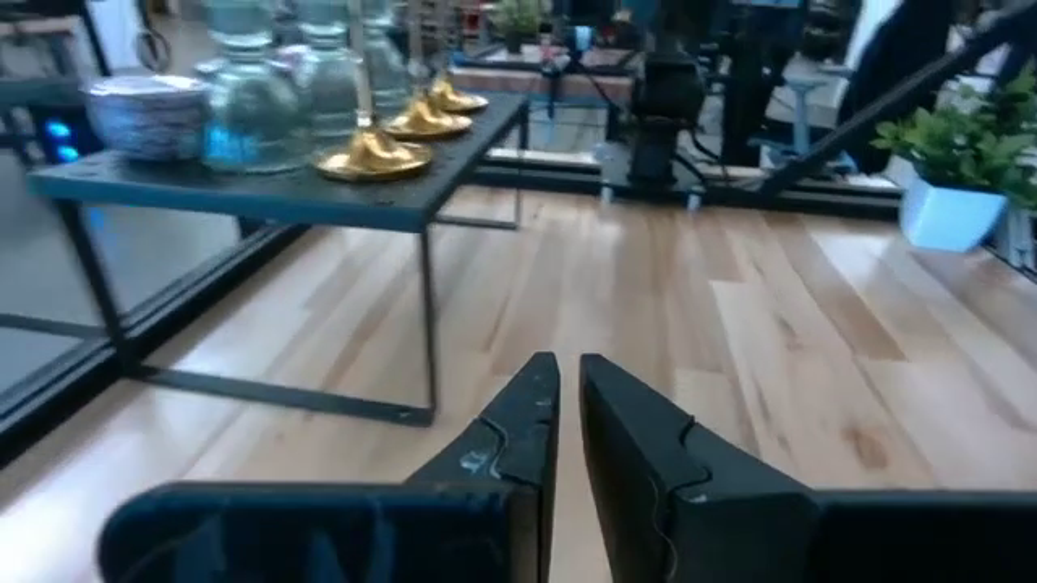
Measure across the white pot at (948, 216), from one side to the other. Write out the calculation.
Actual span: about 6.6 cm
Edges: (943, 250), (956, 190)
Apparent span = sqrt((956 - 943)^2 + (250 - 190)^2) = 61 px
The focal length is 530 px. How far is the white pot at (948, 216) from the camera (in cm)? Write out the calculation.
Depth = focal length * actual span / apparent span = 530 * 6.6 / 61 = 57.3 cm
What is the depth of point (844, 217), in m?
0.640
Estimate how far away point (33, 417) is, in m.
0.291
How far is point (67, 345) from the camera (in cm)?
174.5
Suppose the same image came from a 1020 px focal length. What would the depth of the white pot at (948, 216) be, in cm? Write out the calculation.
Depth = focal length * actual span / apparent span = 1020 * 6.6 / 61 = 110.4 cm
